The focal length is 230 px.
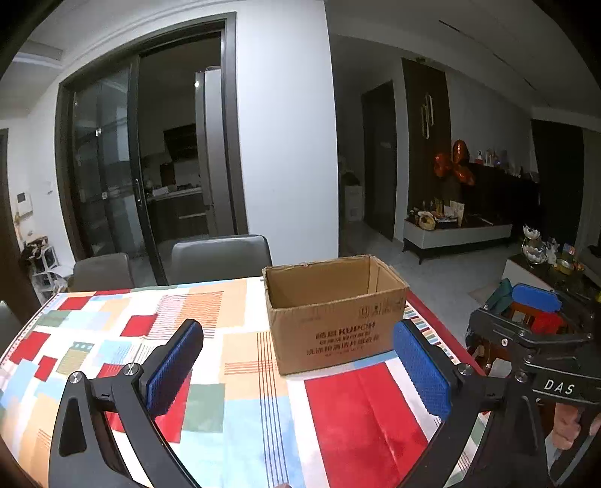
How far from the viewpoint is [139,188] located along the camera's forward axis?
1259 millimetres

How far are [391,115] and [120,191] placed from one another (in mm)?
2883

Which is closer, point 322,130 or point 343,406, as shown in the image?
point 343,406

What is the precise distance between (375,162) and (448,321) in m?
2.417

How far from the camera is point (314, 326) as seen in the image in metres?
0.336

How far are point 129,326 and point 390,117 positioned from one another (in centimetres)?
306.8

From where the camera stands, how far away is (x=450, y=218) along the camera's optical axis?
211.3 cm

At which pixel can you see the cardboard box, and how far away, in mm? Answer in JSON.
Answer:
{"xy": [334, 311], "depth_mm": 331}

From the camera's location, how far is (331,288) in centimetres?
48.5

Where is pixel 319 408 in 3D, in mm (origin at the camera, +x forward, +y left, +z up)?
(309, -35, -244)

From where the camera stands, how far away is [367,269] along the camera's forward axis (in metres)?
0.483

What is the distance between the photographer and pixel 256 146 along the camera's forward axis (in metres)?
1.233

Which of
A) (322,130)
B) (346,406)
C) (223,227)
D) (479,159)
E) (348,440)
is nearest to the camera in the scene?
(348,440)

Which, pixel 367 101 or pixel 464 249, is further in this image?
pixel 367 101

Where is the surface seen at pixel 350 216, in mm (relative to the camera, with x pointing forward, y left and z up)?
(3620, -849, 628)

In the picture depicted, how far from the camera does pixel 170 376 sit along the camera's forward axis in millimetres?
75

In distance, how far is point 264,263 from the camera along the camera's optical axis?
0.765 m

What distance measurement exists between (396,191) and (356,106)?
1.674 m
